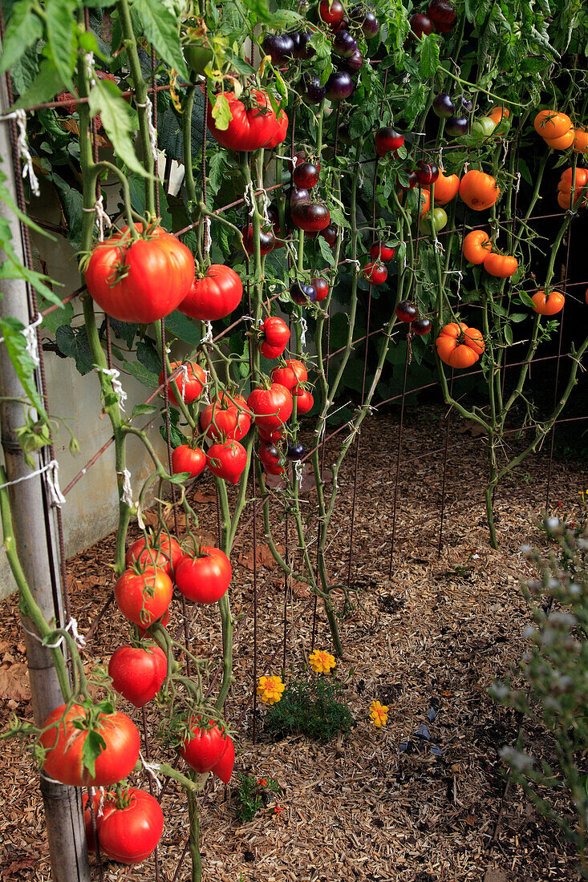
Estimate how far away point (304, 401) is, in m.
1.755
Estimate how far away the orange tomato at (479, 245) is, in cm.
240.8
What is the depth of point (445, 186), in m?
2.283
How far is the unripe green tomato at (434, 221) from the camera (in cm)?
235.0
